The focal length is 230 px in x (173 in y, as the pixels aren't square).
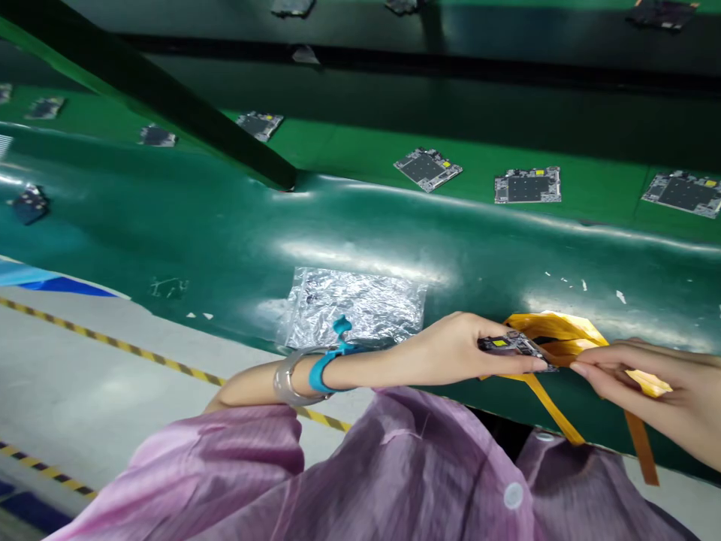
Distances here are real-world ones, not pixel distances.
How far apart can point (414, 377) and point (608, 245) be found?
297 millimetres

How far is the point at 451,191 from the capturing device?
32.2 cm

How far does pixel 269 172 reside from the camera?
1.297 feet

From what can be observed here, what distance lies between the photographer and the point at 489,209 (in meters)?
0.285

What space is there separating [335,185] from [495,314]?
0.355m

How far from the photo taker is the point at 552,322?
0.742ft

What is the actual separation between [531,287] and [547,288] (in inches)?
0.82

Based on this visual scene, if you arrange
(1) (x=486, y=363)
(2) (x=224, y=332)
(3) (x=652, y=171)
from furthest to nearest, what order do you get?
(2) (x=224, y=332)
(3) (x=652, y=171)
(1) (x=486, y=363)

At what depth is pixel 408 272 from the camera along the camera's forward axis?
0.328 metres

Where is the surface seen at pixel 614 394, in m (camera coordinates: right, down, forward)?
(0.163, 0.113, 0.109)

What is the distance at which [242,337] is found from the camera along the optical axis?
1.467ft

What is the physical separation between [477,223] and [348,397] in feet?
3.971

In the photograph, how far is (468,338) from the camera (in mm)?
176

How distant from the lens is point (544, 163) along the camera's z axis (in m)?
0.284

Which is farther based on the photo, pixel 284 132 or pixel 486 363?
pixel 284 132

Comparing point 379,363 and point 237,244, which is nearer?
point 379,363

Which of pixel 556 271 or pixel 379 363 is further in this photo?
pixel 556 271

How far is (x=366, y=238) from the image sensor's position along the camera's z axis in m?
0.366

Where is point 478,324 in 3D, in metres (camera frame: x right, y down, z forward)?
(0.093, 0.060, 0.176)

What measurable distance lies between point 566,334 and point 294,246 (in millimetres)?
419

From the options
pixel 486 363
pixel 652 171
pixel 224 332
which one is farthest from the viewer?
pixel 224 332

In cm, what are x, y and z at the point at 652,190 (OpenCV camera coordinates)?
(36.9, -14.3, 19.3)

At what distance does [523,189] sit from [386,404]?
18.97 inches
